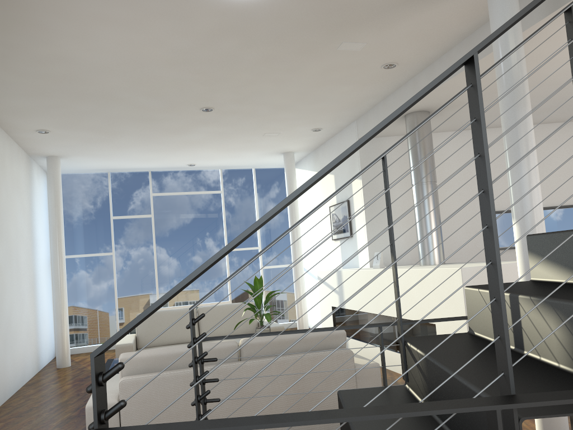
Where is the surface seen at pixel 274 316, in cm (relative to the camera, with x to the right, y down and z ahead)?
(-18, 130, 733)

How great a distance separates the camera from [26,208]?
534cm

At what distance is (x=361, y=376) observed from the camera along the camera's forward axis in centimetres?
284

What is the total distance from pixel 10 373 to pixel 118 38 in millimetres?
3117

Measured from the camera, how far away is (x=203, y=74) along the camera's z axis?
3.68m

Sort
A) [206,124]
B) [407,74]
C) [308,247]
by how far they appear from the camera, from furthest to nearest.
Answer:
1. [308,247]
2. [206,124]
3. [407,74]

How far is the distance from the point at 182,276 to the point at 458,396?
6.13 meters

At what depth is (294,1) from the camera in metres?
2.75

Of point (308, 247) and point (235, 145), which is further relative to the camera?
point (308, 247)

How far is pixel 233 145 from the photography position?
5921 millimetres

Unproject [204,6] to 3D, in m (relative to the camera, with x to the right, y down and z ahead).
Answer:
(-0.45, -1.22, 2.73)

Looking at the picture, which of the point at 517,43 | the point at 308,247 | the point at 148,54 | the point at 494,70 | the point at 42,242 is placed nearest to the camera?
the point at 517,43

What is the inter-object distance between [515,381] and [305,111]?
157 inches

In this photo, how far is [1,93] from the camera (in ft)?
12.2

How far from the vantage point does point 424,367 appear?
4.88 ft

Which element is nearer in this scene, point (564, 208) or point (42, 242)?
point (564, 208)

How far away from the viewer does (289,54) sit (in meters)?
3.45

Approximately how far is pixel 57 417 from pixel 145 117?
2.61m

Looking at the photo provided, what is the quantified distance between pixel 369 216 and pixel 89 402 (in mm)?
3393

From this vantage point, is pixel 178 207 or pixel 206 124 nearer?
pixel 206 124

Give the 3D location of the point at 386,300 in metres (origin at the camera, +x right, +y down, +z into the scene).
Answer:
(0.84, 0.60, 4.15)

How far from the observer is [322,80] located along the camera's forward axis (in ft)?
13.1

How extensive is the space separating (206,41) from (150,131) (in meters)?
2.08
